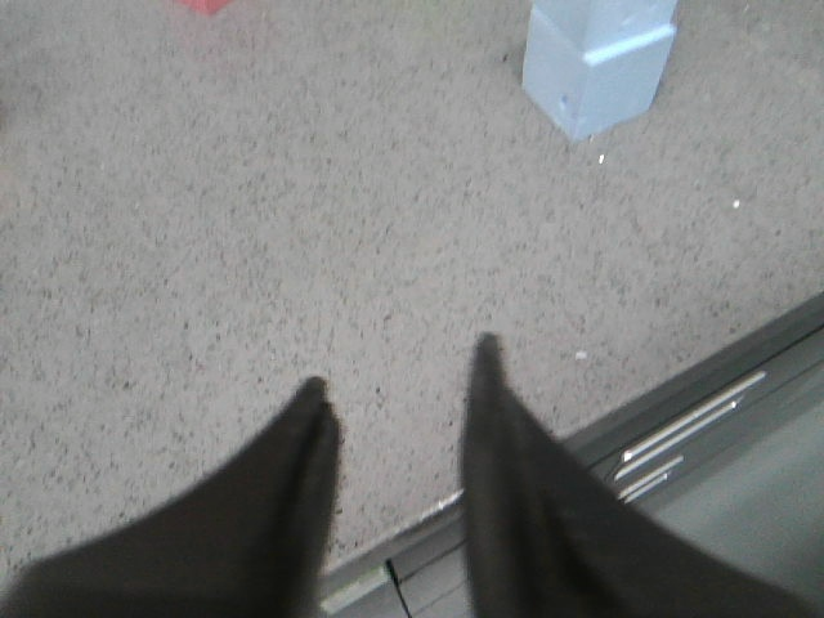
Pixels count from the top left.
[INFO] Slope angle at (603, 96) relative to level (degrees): 89°
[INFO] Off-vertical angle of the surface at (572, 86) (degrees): 1°
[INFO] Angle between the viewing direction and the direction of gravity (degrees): 30°
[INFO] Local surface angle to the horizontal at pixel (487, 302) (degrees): 0°
